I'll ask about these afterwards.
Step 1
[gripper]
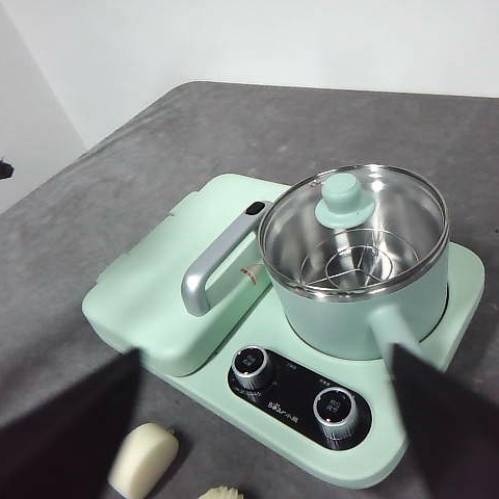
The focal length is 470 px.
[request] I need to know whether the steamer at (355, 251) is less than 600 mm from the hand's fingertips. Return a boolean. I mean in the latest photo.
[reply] true
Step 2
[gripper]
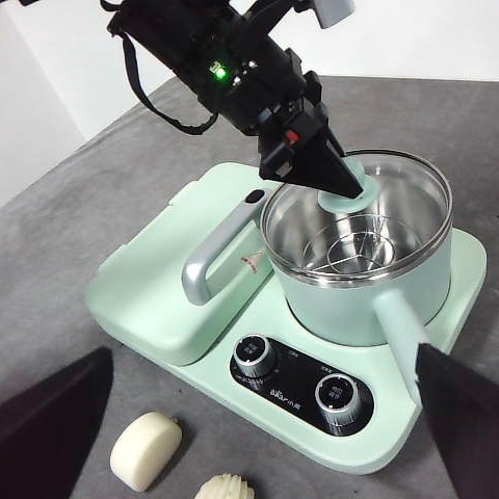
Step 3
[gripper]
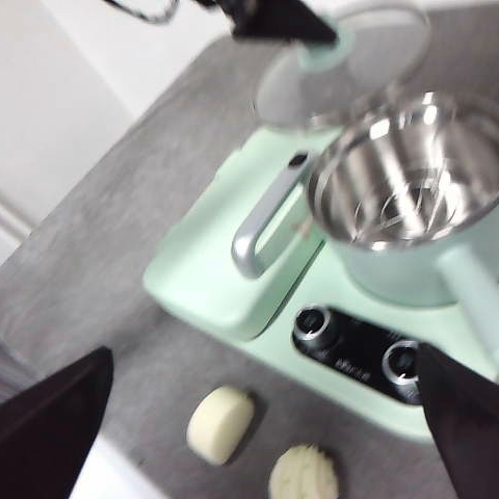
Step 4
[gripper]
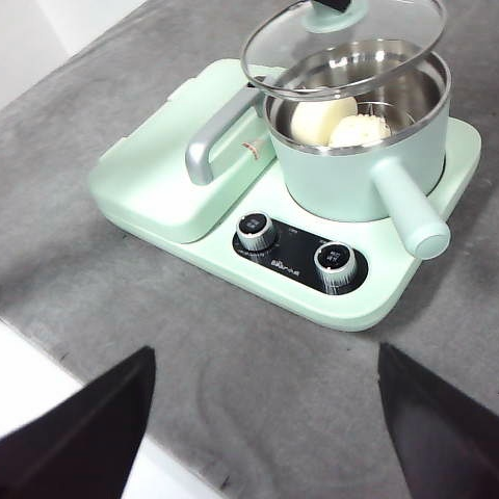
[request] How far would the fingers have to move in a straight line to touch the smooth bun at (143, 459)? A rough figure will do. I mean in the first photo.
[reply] 339 mm
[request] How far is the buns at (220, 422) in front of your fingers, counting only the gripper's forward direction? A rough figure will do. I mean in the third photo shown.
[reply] 223 mm
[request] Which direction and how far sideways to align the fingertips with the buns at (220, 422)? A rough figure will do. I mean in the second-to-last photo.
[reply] 38 mm to the left
